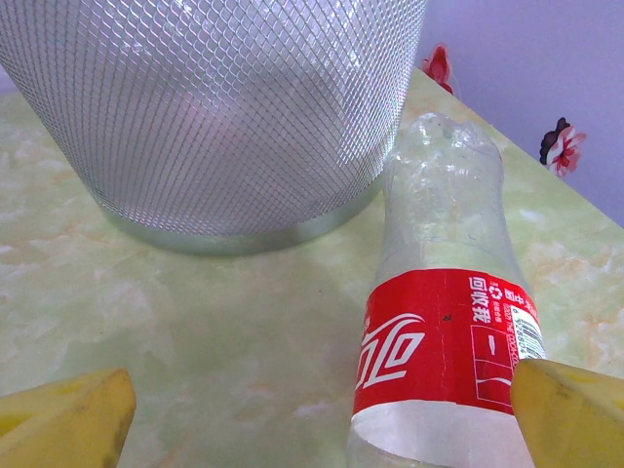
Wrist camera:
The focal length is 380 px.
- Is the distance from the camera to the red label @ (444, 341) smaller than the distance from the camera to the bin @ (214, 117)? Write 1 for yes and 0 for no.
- 1
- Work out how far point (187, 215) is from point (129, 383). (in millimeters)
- About 107 mm.
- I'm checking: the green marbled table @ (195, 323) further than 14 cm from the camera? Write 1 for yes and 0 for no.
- 1
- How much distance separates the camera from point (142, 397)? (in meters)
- It's roughly 0.160 m from the lens.
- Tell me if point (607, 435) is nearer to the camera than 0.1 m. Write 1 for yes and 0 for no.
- 1
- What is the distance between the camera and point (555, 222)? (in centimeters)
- About 22.7 cm.
